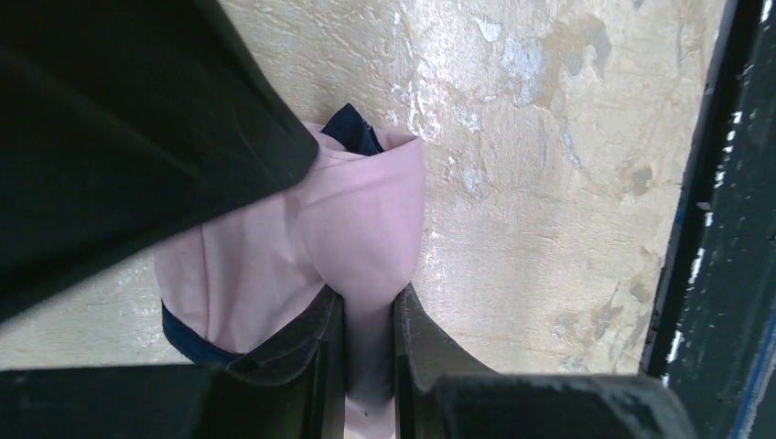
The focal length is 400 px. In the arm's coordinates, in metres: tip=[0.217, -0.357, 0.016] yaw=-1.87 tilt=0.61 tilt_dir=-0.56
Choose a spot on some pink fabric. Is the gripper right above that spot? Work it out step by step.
Pink fabric: at (332, 232)
Spot straight below the gripper: (370, 277)
Offset right in the picture: about -0.015 m
Offset up in the picture: about 0.028 m
Picture right, in the arm's axes = (cos(yaw), sin(yaw)) = (cos(-1.87), sin(-1.87)) = (-0.295, -0.956)
Picture up, in the arm's axes = (-sin(yaw), cos(yaw)) = (0.956, -0.295)
Move = offset right * picture right + offset up * picture up = -0.015 * (-0.295, -0.956) + 0.028 * (0.956, -0.295) = (0.031, 0.006) m
New position = tip + move = (0.217, -0.357) + (0.031, 0.006) = (0.248, -0.351) m
Distance to move = sqrt(0.031^2 + 0.006^2) = 0.032 m
Lined up (within 0.02 m)? 0.032 >= 0.02, so no
